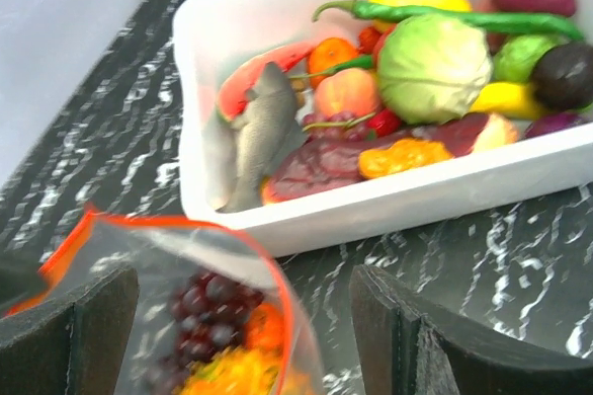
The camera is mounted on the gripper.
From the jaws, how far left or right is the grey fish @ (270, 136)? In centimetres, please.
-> Right 1.7 cm.
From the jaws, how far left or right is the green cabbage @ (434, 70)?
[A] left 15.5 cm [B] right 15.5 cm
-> [B]
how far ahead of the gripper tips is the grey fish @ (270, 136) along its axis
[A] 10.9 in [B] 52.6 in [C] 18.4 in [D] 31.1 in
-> [A]
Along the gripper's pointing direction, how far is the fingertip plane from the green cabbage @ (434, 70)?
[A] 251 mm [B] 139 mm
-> [A]
